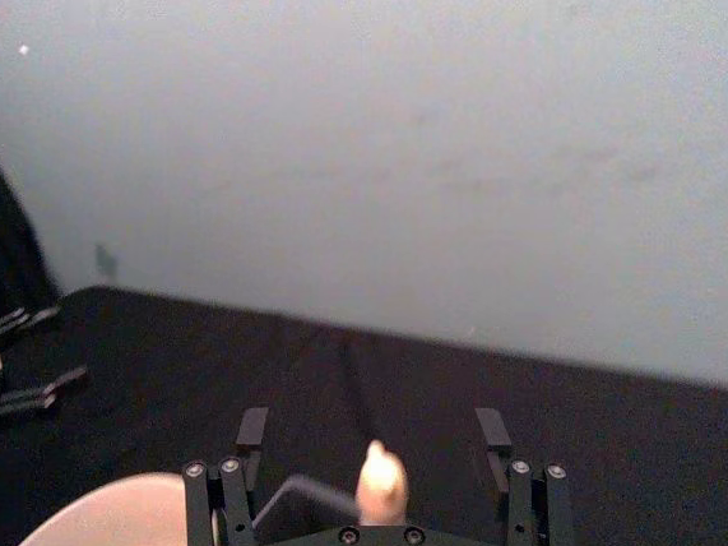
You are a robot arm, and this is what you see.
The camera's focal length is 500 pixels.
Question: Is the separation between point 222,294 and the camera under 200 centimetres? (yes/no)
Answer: Yes.

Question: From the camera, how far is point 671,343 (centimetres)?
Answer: ~39.1 centimetres.

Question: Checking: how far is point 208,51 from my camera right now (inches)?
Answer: ~19.3 inches.

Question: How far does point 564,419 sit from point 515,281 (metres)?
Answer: ~0.118 metres.

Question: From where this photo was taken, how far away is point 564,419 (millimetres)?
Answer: ~381 millimetres.

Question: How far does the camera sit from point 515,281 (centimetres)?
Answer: ~43.5 centimetres.

